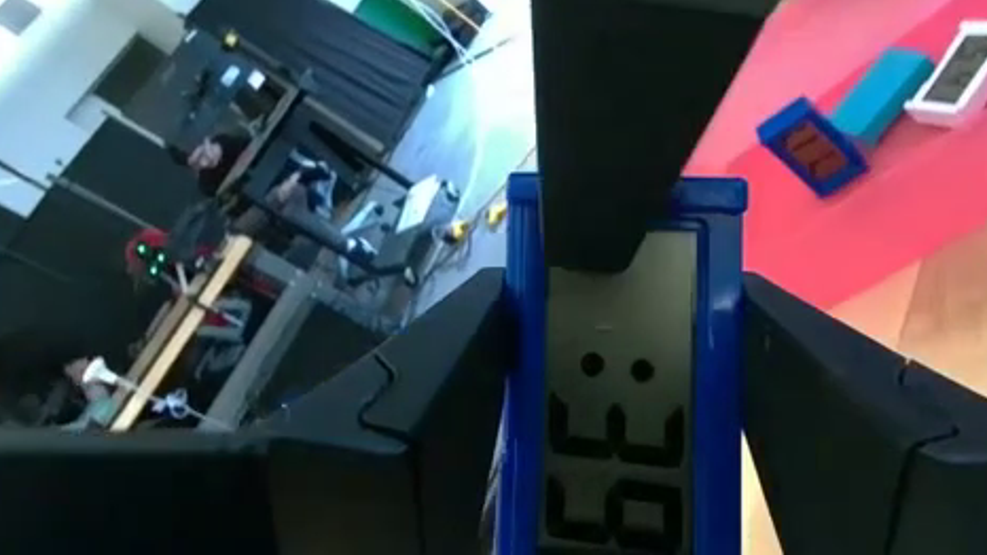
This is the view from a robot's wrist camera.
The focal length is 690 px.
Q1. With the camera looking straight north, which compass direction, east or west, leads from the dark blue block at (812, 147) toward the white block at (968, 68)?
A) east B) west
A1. A) east

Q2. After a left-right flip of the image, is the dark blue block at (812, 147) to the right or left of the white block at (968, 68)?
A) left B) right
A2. B) right

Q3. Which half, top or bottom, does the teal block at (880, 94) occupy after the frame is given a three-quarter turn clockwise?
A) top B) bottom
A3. A) top

